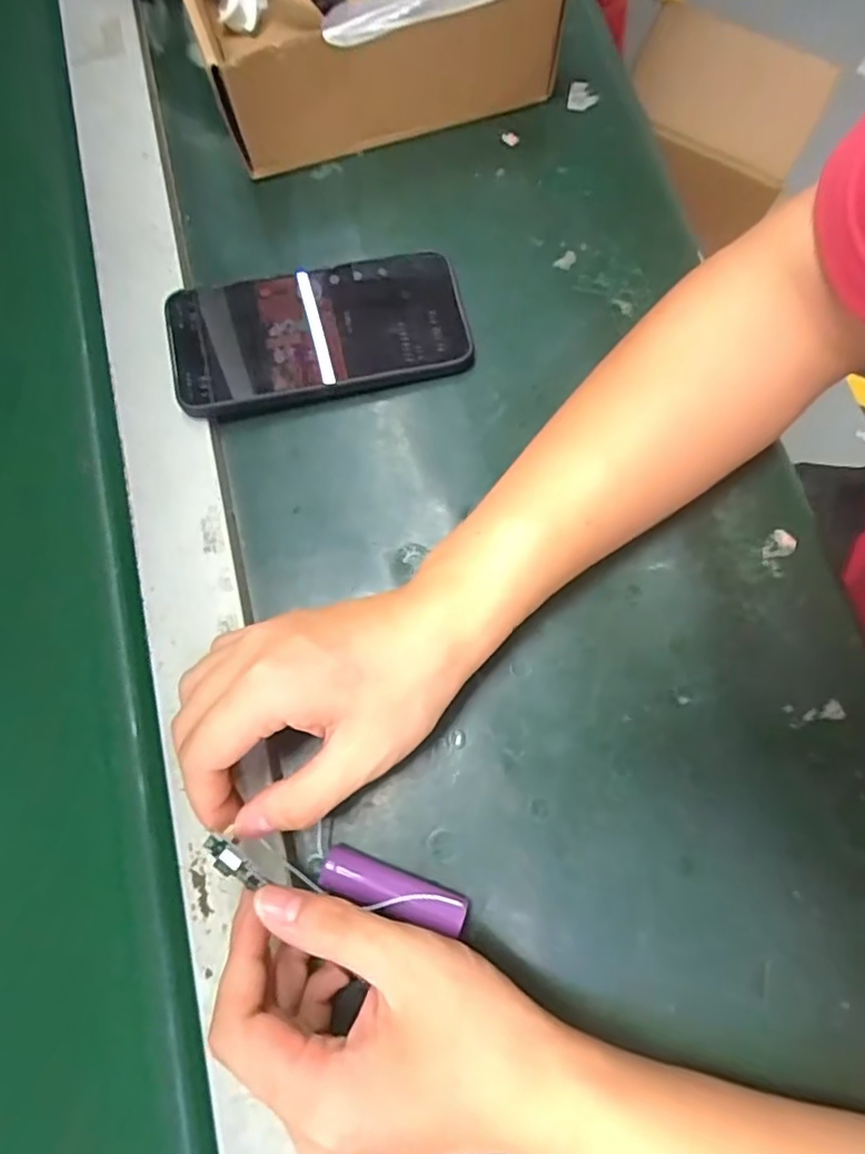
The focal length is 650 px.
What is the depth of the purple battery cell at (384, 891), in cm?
29.3
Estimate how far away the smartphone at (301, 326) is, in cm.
36.6
